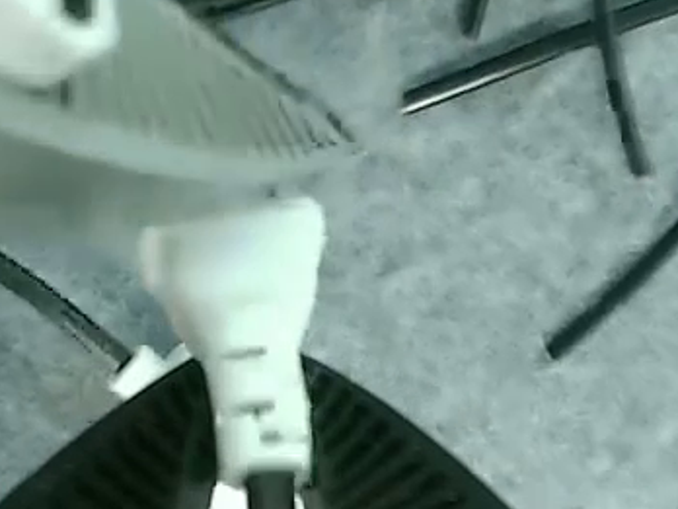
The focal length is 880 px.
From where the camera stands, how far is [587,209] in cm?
20.3

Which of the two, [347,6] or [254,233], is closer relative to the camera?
[254,233]

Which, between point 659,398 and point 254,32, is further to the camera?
point 659,398

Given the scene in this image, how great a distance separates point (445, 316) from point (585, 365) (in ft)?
0.120

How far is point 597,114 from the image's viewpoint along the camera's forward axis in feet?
0.650

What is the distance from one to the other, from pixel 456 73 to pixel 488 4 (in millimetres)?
16

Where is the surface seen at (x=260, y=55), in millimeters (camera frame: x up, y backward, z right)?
(43, -189, -17)

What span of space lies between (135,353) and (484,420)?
0.277ft

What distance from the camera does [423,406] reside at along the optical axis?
0.697 ft

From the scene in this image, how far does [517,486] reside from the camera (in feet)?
0.719

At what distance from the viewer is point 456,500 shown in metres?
0.099

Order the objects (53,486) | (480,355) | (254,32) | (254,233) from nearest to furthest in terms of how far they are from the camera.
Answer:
(53,486) → (254,233) → (254,32) → (480,355)

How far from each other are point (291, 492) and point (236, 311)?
2.5 cm

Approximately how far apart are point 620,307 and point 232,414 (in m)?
0.125

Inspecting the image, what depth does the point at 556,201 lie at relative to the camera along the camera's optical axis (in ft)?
0.665

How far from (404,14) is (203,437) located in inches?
4.43

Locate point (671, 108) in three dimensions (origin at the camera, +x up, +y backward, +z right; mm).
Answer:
(33, -199, 75)

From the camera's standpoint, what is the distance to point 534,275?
0.678 feet

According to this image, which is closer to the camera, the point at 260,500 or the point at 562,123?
the point at 260,500

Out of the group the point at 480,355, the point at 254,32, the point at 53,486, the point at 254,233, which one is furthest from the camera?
the point at 480,355

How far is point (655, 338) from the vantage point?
0.697 ft

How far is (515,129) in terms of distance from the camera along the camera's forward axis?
0.198m

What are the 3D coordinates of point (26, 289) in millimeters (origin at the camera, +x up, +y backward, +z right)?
(-8, -199, -71)
